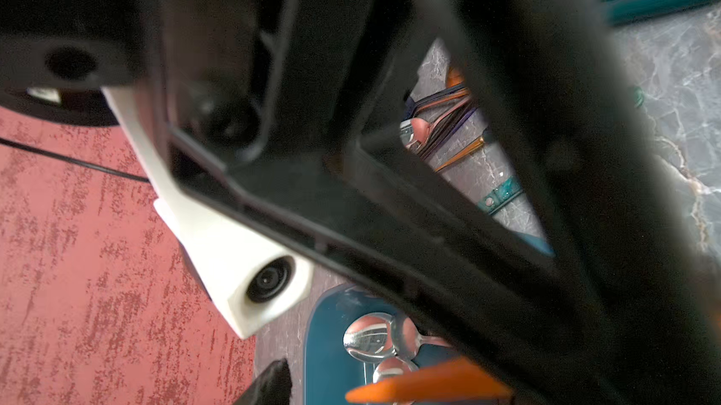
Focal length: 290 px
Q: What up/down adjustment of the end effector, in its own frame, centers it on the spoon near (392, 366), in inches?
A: down 5.3 in
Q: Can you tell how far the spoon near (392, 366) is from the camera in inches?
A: approx. 9.6 in
